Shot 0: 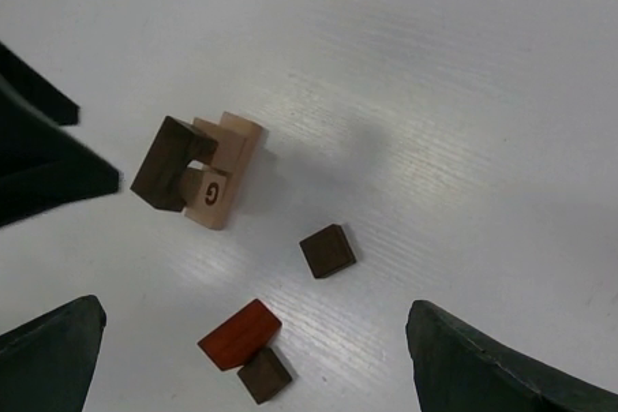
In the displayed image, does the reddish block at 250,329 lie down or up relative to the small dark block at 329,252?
Down.
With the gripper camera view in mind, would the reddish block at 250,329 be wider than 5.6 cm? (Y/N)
N.
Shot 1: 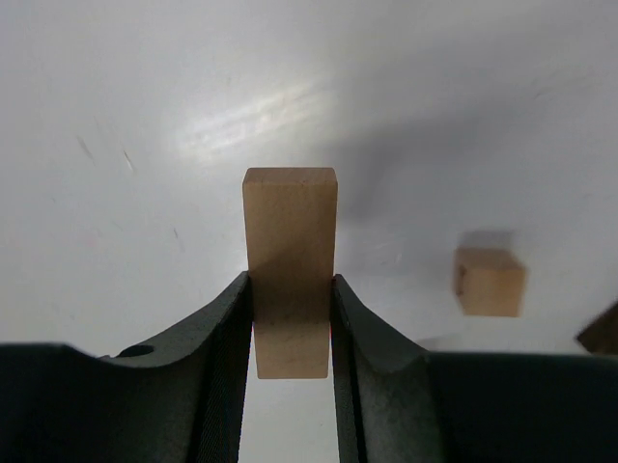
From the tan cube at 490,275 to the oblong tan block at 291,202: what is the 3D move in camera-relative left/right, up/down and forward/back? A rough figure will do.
Left by 10 cm, up by 3 cm and back by 8 cm.
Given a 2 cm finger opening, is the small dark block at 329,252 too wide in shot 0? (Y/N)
Y.
